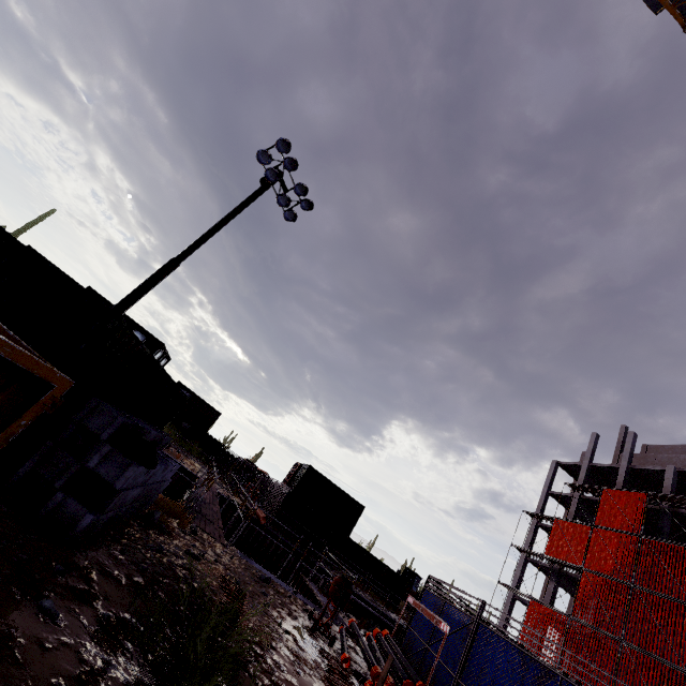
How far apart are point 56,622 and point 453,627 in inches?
333

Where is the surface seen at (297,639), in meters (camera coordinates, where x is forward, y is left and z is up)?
(7.08, 0.94, -6.12)

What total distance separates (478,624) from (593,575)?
1255 inches

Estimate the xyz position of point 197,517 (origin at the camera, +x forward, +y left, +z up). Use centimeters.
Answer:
(1092, 462, -555)

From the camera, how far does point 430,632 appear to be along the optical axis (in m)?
9.20

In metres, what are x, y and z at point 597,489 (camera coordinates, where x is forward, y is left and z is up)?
(34.72, -25.77, -14.81)

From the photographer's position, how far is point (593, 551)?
100 feet

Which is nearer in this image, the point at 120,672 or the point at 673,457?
the point at 120,672

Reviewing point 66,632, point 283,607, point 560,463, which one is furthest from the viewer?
point 560,463

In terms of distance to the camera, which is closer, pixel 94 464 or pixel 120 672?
pixel 120 672

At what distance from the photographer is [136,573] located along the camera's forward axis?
5.07 meters

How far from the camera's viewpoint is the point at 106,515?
205 inches

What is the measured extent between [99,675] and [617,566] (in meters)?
38.8

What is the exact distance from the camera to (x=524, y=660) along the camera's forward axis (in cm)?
634

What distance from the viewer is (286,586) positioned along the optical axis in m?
10.7

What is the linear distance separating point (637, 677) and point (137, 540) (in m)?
37.3

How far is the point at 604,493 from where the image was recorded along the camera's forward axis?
33250 mm

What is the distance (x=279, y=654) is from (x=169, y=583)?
2.30m

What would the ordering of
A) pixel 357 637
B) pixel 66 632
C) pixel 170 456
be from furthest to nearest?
pixel 170 456 > pixel 357 637 > pixel 66 632

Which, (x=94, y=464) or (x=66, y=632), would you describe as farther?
(x=94, y=464)

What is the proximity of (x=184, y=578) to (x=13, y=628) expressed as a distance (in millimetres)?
3257

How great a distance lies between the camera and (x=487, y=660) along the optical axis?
22.5ft

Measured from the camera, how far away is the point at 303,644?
23.1ft
